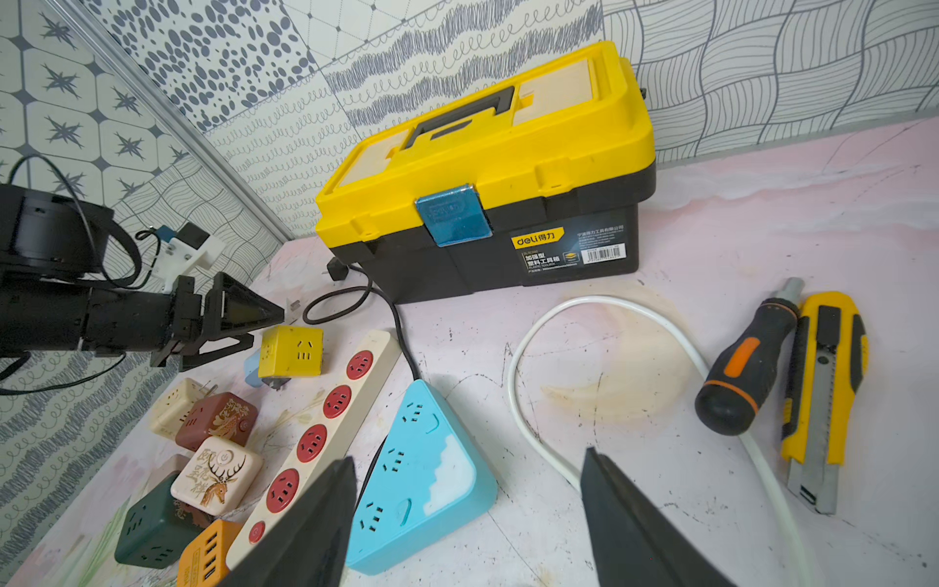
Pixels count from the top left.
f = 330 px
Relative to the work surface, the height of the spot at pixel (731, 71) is 3.1 in.
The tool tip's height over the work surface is 7.9 in.
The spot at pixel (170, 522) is 1.8 in above the work surface.
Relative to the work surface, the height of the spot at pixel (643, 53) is 5.0 in.
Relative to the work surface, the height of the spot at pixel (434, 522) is 1.4 in.
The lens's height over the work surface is 11.6 in.
